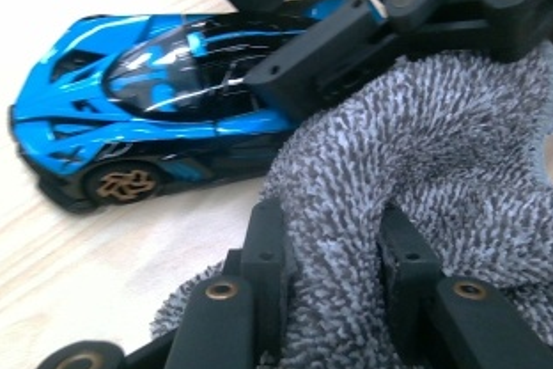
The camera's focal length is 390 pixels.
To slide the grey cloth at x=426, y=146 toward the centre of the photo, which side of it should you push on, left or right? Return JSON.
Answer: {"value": "right"}
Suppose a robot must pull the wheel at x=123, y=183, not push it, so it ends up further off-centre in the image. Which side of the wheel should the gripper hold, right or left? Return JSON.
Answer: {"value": "left"}
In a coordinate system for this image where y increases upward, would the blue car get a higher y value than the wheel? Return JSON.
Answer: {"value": "yes"}
